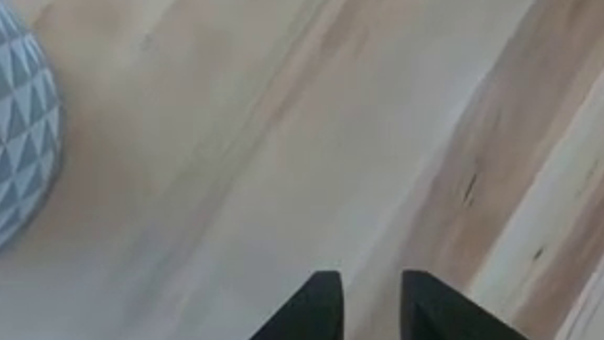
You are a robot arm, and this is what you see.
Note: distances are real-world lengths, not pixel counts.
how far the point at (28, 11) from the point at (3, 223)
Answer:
Approximately 10.3 centimetres
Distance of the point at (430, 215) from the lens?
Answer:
Approximately 30.0 centimetres
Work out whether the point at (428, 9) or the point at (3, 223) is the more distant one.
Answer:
The point at (428, 9)
